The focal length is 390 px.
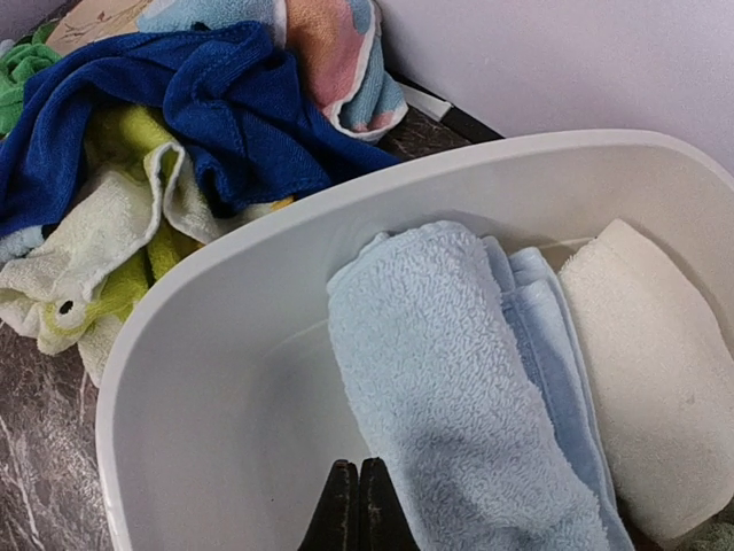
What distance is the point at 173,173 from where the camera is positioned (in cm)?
17.0

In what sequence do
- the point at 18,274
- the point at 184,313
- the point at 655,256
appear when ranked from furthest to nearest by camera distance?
1. the point at 18,274
2. the point at 655,256
3. the point at 184,313

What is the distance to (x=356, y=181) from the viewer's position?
0.122m

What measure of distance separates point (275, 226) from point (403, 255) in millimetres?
41

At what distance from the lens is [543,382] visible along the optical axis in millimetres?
119

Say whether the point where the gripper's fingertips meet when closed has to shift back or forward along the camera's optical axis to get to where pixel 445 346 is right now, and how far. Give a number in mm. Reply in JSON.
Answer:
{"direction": "forward", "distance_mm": 20}

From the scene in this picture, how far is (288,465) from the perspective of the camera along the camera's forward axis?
0.152 metres

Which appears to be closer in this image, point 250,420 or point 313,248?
point 313,248

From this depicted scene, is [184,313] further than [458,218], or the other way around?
[458,218]

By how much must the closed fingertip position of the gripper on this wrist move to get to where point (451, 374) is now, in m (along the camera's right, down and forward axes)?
(0.028, -0.023, 0.017)

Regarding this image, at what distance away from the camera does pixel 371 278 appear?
129mm

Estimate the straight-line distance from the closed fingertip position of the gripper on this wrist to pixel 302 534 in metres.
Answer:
0.079

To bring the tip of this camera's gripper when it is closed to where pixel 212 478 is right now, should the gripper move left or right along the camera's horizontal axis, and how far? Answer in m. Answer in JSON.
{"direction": "left", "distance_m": 0.052}

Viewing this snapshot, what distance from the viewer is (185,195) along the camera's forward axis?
0.178m

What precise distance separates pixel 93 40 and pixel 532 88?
0.412m

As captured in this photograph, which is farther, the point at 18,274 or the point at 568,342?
the point at 18,274

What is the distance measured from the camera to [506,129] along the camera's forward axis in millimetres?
236

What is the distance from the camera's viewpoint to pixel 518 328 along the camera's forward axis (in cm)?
12.8

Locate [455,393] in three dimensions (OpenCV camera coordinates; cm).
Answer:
(2.9, 3.4, 10.9)

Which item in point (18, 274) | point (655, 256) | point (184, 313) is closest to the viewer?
point (184, 313)

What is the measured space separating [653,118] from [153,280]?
268 millimetres

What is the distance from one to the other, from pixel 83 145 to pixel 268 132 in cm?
10.8

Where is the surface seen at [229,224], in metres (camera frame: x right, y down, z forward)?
(-0.065, -0.027, 0.194)

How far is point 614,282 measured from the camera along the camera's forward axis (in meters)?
0.130

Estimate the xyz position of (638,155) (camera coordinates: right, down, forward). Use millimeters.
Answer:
(114, -49, 126)

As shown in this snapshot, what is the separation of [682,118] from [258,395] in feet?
0.778

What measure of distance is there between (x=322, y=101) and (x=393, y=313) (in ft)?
0.481
